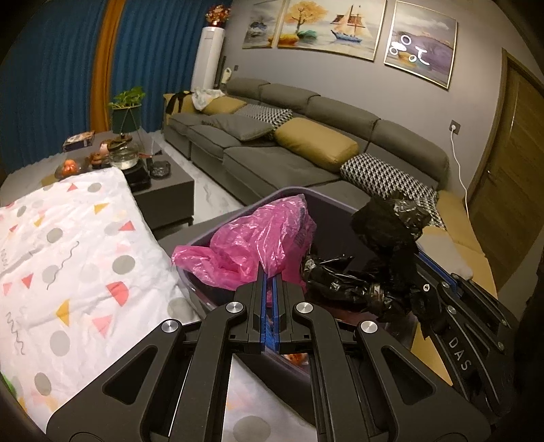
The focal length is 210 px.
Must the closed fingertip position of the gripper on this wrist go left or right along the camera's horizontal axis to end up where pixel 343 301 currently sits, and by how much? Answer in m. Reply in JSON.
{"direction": "right", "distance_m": 0.053}

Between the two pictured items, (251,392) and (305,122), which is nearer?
(251,392)

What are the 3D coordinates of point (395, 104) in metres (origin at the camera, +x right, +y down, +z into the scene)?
(1.039, -0.925, 1.287)

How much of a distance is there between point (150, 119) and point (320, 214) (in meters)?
3.185

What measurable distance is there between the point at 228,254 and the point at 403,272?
122mm

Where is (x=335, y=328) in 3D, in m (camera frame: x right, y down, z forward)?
(0.024, 0.041, 0.066)

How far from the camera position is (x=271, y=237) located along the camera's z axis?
12.1 centimetres

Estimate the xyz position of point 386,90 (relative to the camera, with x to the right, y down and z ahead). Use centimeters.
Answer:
(98.1, -105.8, 129.2)

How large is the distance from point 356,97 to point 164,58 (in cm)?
261.3

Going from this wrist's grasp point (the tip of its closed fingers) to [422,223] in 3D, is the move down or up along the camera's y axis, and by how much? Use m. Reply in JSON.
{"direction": "up", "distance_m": 0.029}

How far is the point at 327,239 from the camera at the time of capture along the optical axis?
31.7cm

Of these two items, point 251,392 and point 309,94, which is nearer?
point 251,392

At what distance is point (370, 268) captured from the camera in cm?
14.8

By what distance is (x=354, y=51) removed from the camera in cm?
132.5

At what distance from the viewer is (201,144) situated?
5.113 ft

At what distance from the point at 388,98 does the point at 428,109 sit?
36.2 cm

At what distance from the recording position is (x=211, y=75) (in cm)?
243.9

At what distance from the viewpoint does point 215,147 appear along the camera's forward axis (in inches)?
56.38

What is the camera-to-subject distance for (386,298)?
0.126 m

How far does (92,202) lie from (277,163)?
1.124m

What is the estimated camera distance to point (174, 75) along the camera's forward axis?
231.1 cm

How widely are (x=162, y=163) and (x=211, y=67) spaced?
2453 millimetres

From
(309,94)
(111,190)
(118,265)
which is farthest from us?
(309,94)

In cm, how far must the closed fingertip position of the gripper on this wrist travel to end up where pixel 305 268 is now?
2.5

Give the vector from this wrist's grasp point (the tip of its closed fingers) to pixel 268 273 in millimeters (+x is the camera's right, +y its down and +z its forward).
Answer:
(0, -5, -23)

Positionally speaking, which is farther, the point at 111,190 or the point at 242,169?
the point at 242,169

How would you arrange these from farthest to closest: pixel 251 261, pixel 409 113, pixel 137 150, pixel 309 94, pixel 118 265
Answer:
1. pixel 309 94
2. pixel 409 113
3. pixel 137 150
4. pixel 118 265
5. pixel 251 261
